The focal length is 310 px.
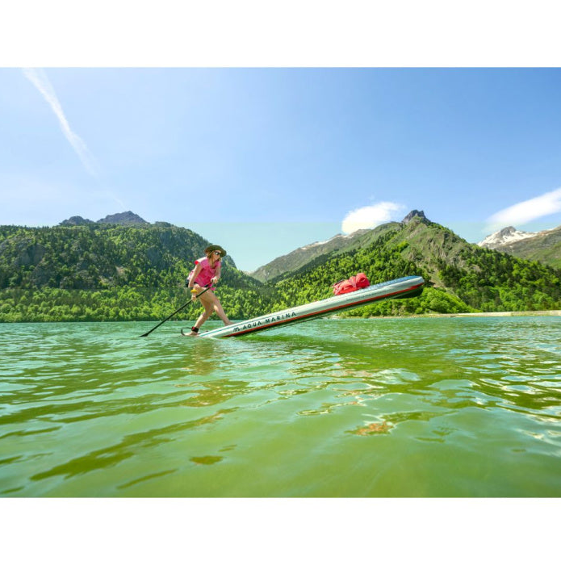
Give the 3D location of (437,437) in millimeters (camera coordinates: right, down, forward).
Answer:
(1172, 1178, 2309)

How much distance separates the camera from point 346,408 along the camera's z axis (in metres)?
3.06

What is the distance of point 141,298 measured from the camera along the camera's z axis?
3822cm

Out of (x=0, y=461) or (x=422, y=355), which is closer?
(x=0, y=461)

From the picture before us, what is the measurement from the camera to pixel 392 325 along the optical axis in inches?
903

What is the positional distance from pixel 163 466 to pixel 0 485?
92 centimetres

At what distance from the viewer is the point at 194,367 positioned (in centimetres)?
544

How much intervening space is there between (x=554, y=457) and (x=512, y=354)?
19.0 ft

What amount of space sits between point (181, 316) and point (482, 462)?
1544 inches

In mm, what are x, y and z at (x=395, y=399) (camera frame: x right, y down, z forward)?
(1244, 1297, 3324)

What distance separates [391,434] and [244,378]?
2563 mm

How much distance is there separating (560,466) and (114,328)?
2076 centimetres

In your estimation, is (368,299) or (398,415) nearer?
(398,415)

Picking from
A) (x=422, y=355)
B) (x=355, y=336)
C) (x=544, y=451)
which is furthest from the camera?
(x=355, y=336)

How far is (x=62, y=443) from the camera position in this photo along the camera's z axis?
2.29m

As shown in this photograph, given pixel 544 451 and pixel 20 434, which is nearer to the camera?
pixel 544 451

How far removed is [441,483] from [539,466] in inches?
27.0

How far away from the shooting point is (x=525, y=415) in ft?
9.20

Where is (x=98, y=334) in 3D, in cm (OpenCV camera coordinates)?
(-837, 251, 1385)

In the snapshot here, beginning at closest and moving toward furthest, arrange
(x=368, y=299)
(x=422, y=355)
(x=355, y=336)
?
(x=422, y=355), (x=368, y=299), (x=355, y=336)

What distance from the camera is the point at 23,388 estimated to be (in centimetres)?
413

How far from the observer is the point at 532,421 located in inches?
104

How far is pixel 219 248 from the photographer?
32.4 feet
